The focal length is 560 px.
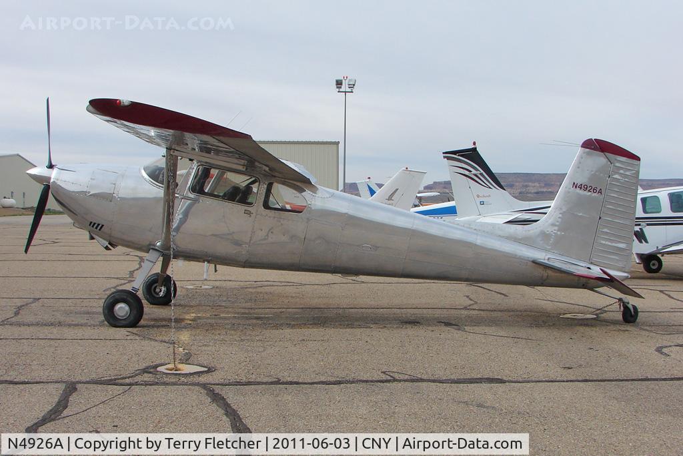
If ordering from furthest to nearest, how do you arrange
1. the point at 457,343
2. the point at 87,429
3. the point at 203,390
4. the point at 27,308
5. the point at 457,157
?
the point at 457,157 > the point at 27,308 > the point at 457,343 > the point at 203,390 > the point at 87,429

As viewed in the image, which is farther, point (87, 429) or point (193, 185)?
point (193, 185)

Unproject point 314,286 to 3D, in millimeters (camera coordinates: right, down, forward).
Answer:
(-518, 1113, 10758)

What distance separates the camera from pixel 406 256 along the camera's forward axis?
24.0ft

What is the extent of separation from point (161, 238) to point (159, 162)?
108 centimetres

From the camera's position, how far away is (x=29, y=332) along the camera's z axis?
20.8 ft

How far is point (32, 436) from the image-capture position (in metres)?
3.63

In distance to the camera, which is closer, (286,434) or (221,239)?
(286,434)

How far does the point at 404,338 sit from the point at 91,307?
14.8 feet

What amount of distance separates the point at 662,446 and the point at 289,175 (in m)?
5.01

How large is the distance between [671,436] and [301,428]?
2.60m

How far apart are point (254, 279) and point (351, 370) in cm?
646

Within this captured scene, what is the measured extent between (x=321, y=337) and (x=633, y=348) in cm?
361

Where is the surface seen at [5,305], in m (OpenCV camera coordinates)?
(-4.74, 1.09, 7.91)

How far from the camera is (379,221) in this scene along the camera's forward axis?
7328 millimetres

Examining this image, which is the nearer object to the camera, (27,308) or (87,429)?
(87,429)

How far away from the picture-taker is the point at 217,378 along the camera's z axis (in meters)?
4.96

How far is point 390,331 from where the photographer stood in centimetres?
700

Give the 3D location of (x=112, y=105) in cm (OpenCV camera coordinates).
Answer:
(-214, -114, 525)

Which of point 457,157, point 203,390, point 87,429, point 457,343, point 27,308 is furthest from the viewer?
point 457,157

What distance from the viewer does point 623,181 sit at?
7.59 meters

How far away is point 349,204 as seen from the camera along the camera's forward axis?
740 cm

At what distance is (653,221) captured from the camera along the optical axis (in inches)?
562
